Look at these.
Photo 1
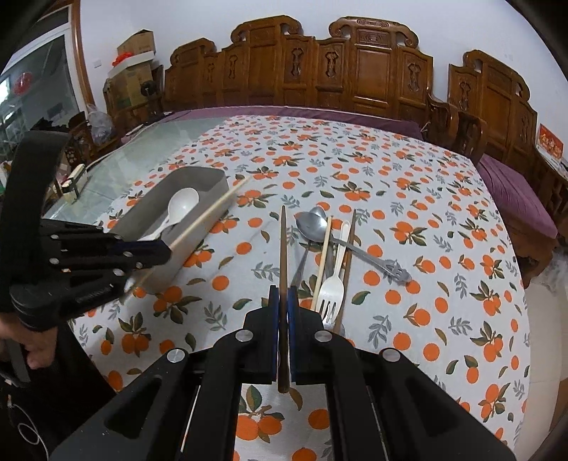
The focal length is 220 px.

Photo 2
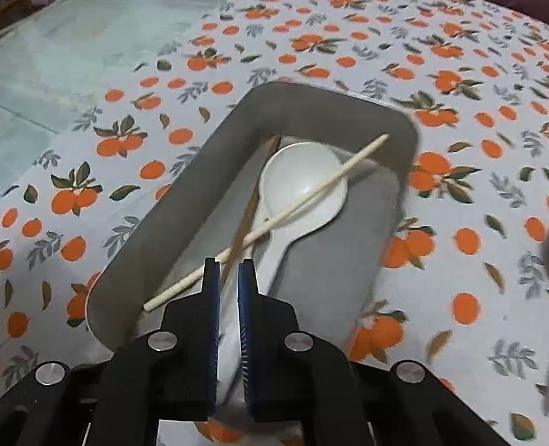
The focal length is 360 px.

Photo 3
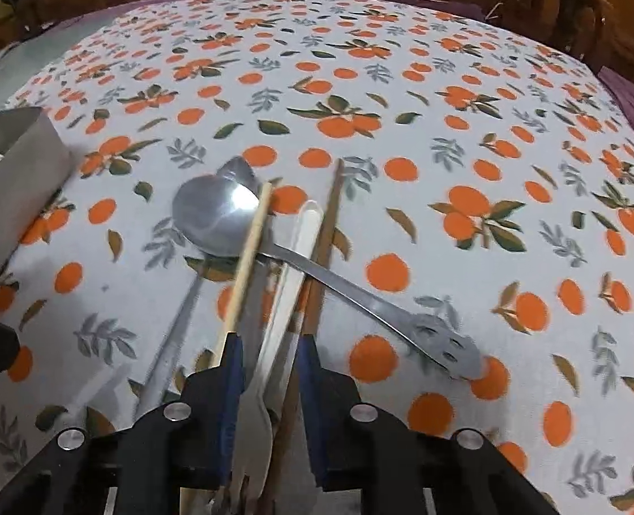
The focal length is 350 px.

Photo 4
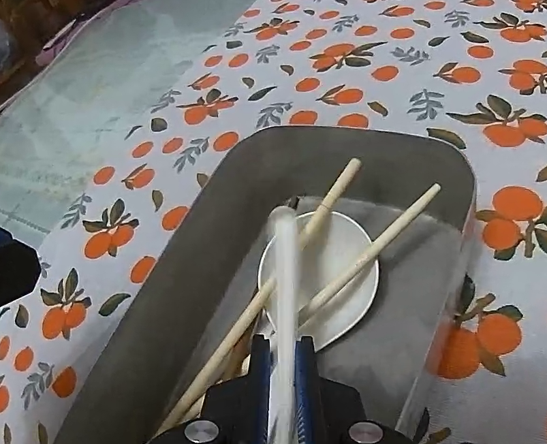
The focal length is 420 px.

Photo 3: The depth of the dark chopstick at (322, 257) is 0.16m.
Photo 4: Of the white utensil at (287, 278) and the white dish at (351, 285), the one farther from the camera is the white dish.
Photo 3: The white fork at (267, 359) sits 0.14m from the camera.
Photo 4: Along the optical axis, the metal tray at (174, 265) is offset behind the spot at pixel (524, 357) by 0.04m.
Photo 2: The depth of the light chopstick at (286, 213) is 0.22m.
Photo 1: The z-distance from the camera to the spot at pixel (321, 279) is 0.24m.
